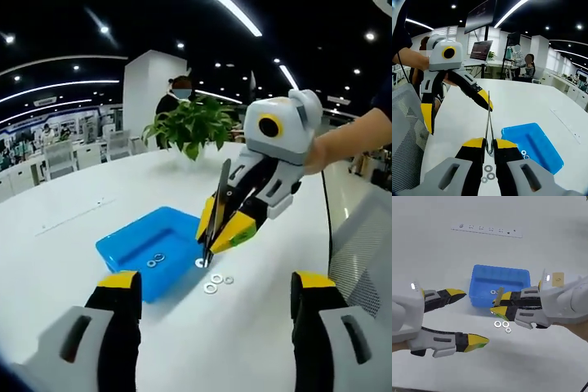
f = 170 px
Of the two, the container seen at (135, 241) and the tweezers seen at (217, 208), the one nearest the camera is the tweezers.
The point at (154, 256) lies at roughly 281 mm from the camera.
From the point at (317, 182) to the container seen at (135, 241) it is 766 mm.
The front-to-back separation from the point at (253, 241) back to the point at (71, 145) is 1515 mm.
